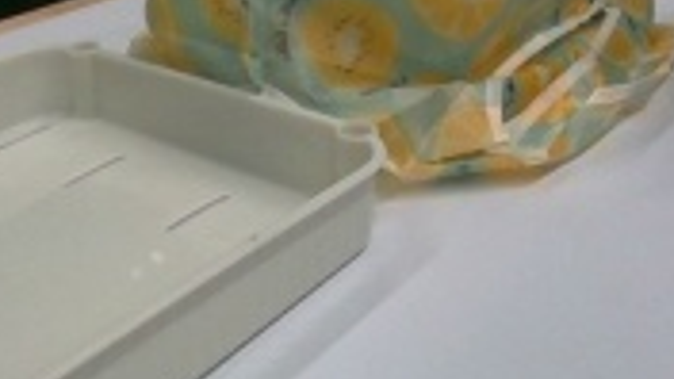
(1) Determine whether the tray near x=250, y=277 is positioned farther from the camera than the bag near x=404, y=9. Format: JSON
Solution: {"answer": false}
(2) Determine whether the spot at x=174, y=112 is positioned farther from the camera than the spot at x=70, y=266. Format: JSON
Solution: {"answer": true}
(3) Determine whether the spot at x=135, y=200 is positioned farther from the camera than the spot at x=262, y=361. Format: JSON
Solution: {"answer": true}
